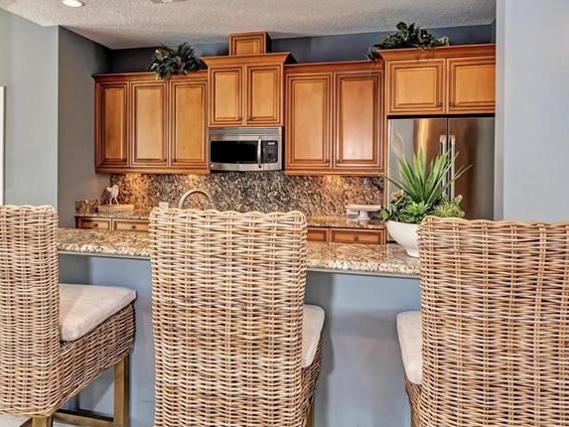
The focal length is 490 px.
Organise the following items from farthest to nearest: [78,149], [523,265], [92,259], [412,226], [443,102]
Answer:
[78,149]
[443,102]
[92,259]
[412,226]
[523,265]

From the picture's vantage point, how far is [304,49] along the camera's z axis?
4.60 m

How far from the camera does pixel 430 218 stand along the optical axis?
3.89 ft

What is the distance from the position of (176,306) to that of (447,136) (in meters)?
2.99

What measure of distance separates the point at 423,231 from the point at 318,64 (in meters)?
3.40

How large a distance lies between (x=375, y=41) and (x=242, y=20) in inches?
50.5

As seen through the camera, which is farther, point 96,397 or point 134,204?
point 134,204

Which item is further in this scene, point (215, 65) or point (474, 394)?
point (215, 65)

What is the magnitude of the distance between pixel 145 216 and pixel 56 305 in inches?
125

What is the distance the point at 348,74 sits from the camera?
4.23 metres

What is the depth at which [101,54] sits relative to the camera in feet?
15.8

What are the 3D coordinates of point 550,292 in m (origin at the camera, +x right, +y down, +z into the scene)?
(0.60, 0.17, 1.17)

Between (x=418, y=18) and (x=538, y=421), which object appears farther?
(x=418, y=18)

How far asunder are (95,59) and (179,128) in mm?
1161

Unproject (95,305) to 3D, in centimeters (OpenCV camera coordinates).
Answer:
(-68, 33, 177)

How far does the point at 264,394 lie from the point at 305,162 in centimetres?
320

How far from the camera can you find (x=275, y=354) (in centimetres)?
136

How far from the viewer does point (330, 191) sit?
478cm

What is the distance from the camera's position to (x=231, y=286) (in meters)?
1.33

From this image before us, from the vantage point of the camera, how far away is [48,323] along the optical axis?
1.53 meters

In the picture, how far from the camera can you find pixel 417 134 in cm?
387

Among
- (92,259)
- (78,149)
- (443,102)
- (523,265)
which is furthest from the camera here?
(78,149)

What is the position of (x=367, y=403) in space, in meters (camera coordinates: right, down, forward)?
(0.31, 0.72, 1.97)
